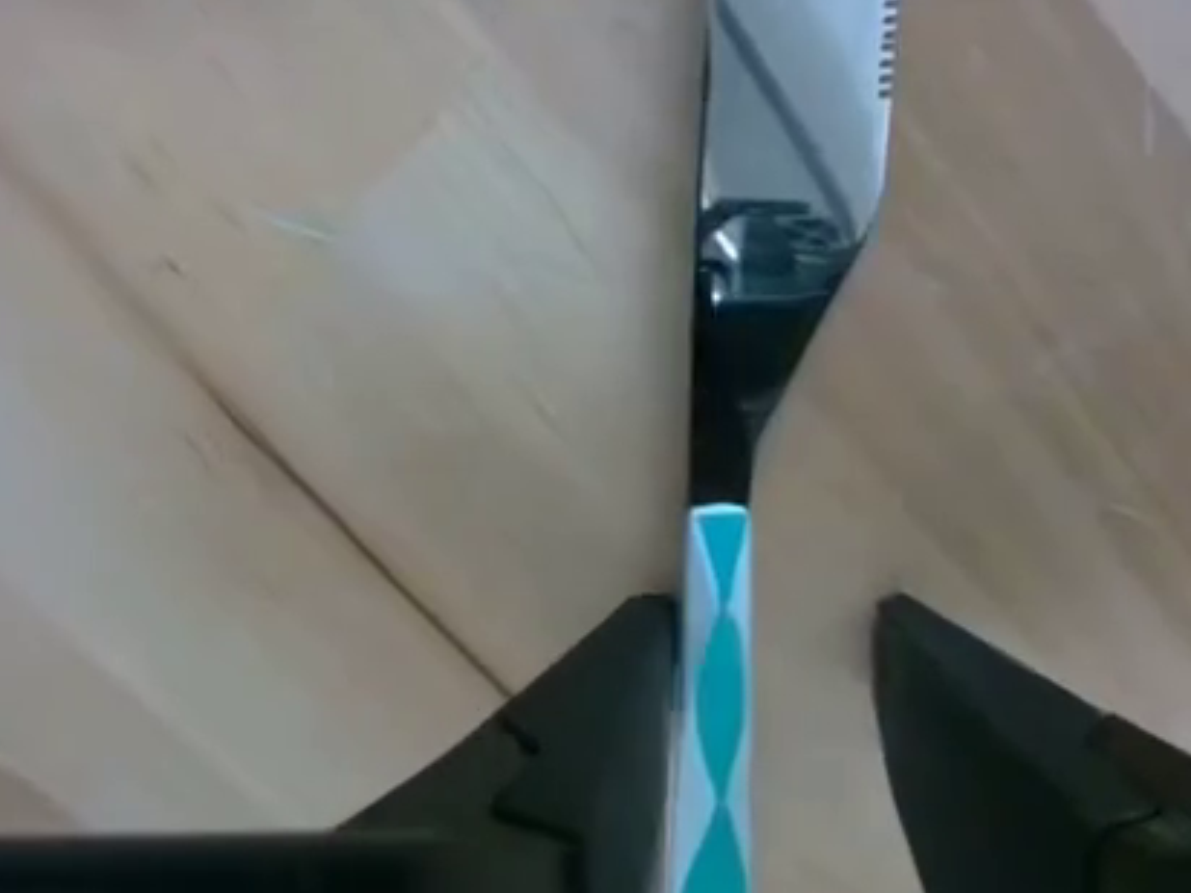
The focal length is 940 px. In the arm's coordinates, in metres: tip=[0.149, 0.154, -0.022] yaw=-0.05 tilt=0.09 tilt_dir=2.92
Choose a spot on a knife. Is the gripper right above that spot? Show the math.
Knife: at (805, 24)
Spot straight below the gripper: (794, 644)
Gap right in the image: about -0.001 m
Gap up in the image: about 0.065 m
Image right, in the arm's axes = (cos(yaw), sin(yaw)) = (cos(-0.05), sin(-0.05)) = (0.999, -0.050)
Image up, in the arm's axes = (-sin(yaw), cos(yaw)) = (0.050, 0.999)
Move = gap right * image right + gap up * image up = -0.001 * (0.999, -0.050) + 0.065 * (0.050, 0.999) = (0.002, 0.065) m
New position = tip + move = (0.149, 0.154) + (0.002, 0.065) = (0.151, 0.219) m
Distance to move = sqrt(0.002^2 + 0.065^2) = 0.065 m
Lined up (within 0.02 m)? 0.065 >= 0.02, so no
